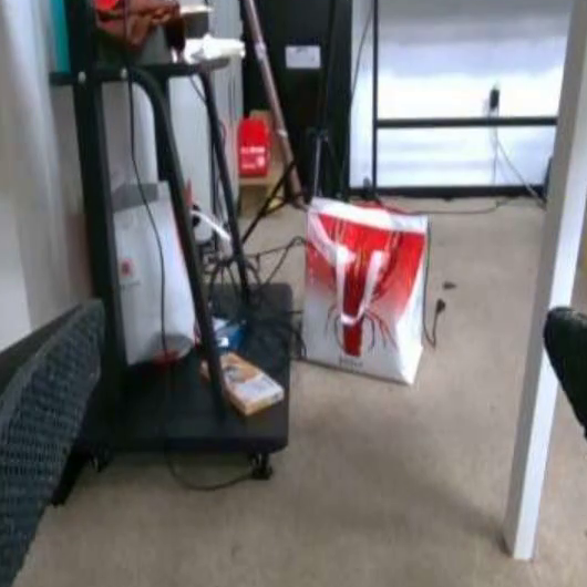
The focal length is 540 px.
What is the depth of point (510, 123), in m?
2.576
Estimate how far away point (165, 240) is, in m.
1.087
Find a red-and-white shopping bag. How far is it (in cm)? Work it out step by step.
Position in the image: (364, 278)
Edges: (305, 288), (423, 294)
Apparent size = sqrt((423 - 305)**2 + (294 - 288)**2) = 118 px
Real size ~ 28.1 cm
Depth = focal length * real size / apparent size = 540 * 28.1 / 118 = 128.6 cm
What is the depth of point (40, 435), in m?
0.084
